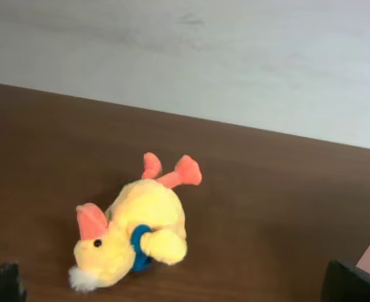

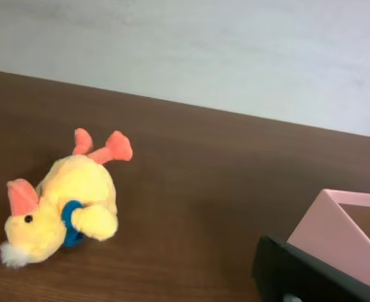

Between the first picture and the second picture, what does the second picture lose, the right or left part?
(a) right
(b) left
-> b
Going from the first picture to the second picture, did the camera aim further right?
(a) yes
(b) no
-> a
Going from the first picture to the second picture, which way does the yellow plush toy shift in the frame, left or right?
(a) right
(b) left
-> b
